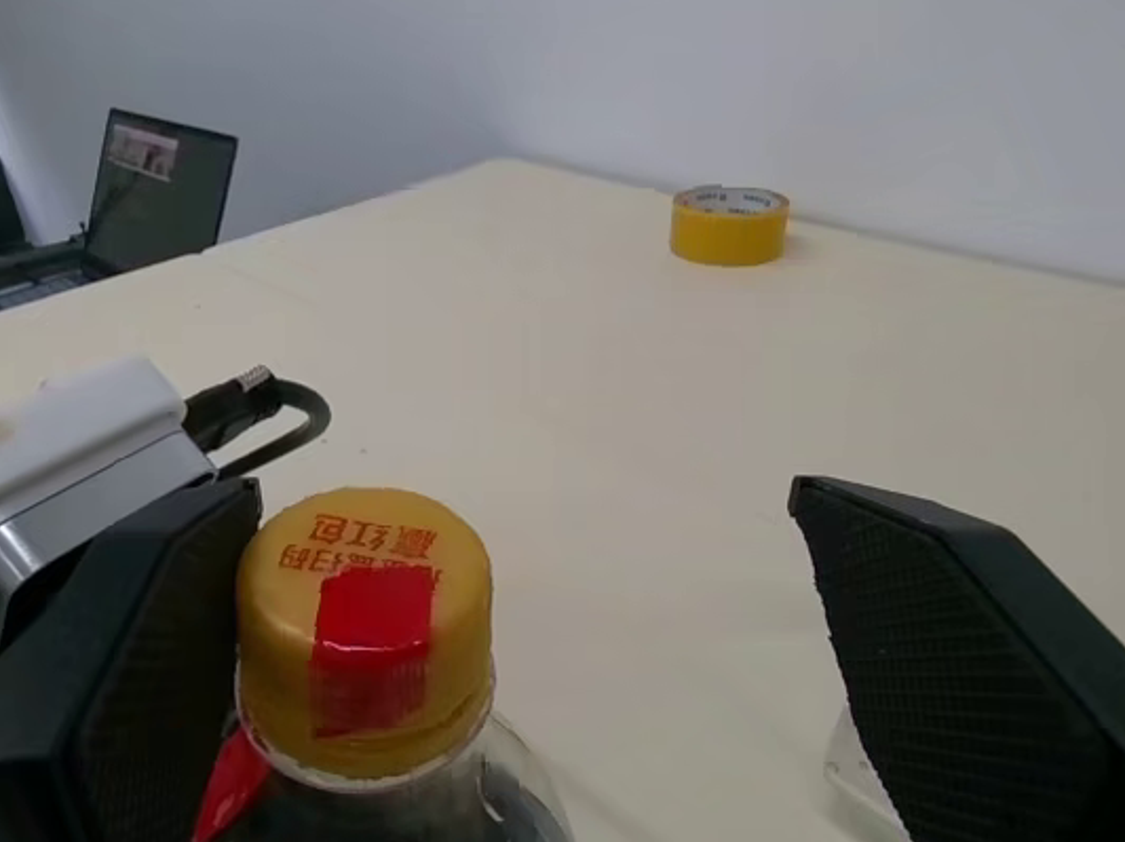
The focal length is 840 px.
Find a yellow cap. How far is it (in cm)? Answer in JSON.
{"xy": [364, 583], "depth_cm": 8.9}
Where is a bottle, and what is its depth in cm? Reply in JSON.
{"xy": [374, 802], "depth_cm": 9.0}
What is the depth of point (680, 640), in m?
0.318
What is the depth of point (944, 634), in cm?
7.3
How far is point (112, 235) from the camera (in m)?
1.126
